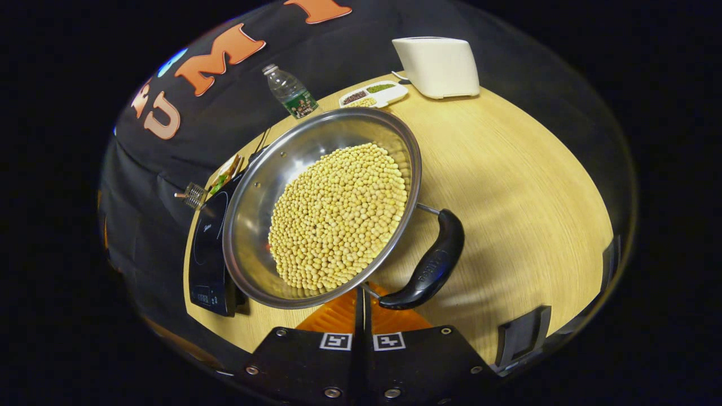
**Checking: how far is pixel (253, 304) from my camera right now?
Options: 21.7 cm | 12.0 cm | 39.5 cm**
21.7 cm

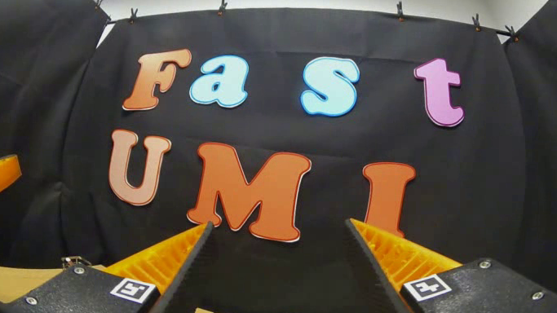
**Checking: how far is pixel (263, 37) from my camera right now?
Options: 60.6 cm | 96.6 cm**
96.6 cm

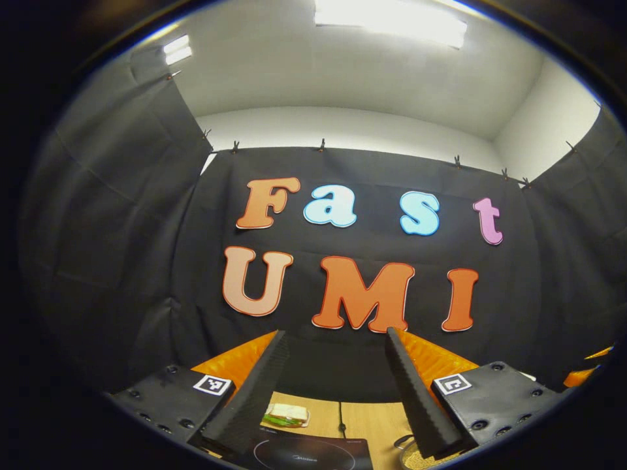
**Checking: how far is pixel (248, 141) from my camera right now?
Options: 115.1 cm | 211.8 cm | 62.6 cm | 34.0 cm**
211.8 cm

